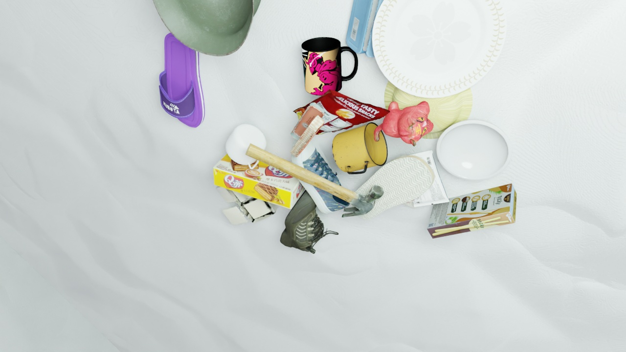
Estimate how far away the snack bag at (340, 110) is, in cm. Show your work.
Edge pixels: (296, 125), (388, 111)
Real span across the line of sight ≈ 20.3 cm
Span in pixels = √((388 − 296)² + (125 − 111)²) = 93 px
Focal length ≈ 450 px
Depth = focal length × real span ÷ span in pixels = 450 × 20.3 ÷ 93 = 98.2 cm
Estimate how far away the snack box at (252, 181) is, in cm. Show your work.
Edge pixels: (213, 166), (301, 194)
Real span across the line of sight ≈ 24.7 cm
Span in pixels = √((301 − 213)² + (194 − 166)²) = 92 px
Depth = focal length × real span ÷ span in pixels = 450 × 24.7 ÷ 92 = 120.8 cm
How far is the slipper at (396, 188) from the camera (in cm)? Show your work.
Edge pixels: (355, 192), (427, 163)
Real span across the line of sight ≈ 18.5 cm
Span in pixels = √((427 − 355)² + (192 − 163)²) = 78 px
Depth = focal length × real span ÷ span in pixels = 450 × 18.5 ÷ 78 = 106.7 cm
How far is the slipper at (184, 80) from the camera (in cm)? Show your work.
Edge pixels: (172, 33), (181, 122)
Real span across the line of sight ≈ 22.6 cm
Span in pixels = √((181 − 172)² + (122 − 33)²) = 89 px
Depth = focal length × real span ÷ span in pixels = 450 × 22.6 ÷ 89 = 114.3 cm
